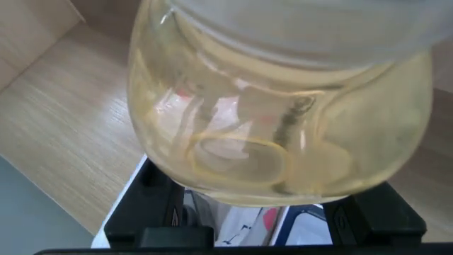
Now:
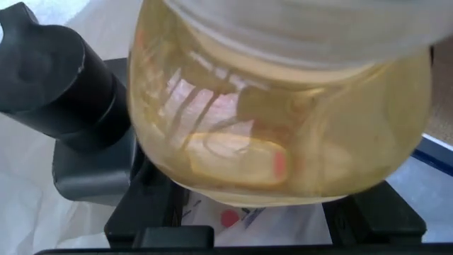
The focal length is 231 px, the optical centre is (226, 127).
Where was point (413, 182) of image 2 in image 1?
[316, 235]
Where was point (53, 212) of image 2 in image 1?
out of view
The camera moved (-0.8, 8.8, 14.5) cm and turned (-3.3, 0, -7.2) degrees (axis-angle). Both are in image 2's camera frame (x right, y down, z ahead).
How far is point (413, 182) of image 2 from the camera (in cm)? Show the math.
Same point in image 1: (316, 235)
Lens distortion: small
With the camera's turn undone = (316, 235) rotated by (3.3, 0, 7.2) degrees = (301, 229)
Shift in x = 301 - 413 = -112 px
Pixels from centre = 301 - 226 = 75 px
Depth = (focal length * move right - pixels from centre * move ahead) / shift = (231 * (-0.8) - 75 * 14.5) / (-112) = (-184.8 - 1087.5) / (-112) = -1272.3 / (-112) = 11.4 cm
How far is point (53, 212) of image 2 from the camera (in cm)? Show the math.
Same point in image 1: out of view, so can't triangulate
Depth ~ 17.0 cm
